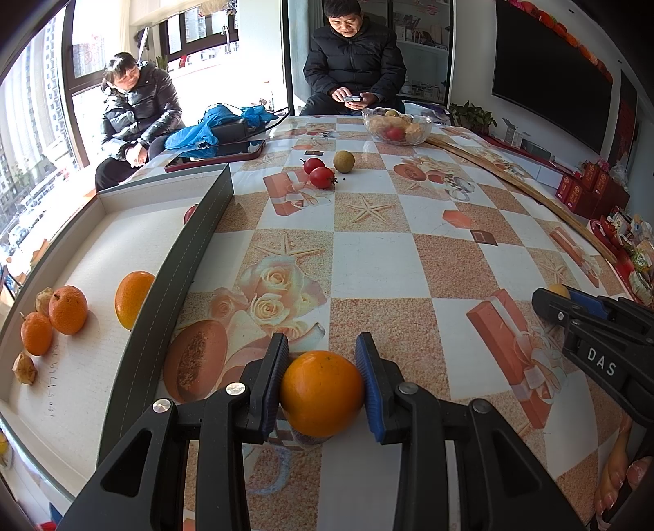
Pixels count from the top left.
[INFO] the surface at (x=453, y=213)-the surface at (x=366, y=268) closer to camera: The surface at (x=366, y=268).
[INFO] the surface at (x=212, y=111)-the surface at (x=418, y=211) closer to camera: The surface at (x=418, y=211).
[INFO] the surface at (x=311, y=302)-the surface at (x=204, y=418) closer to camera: The surface at (x=204, y=418).
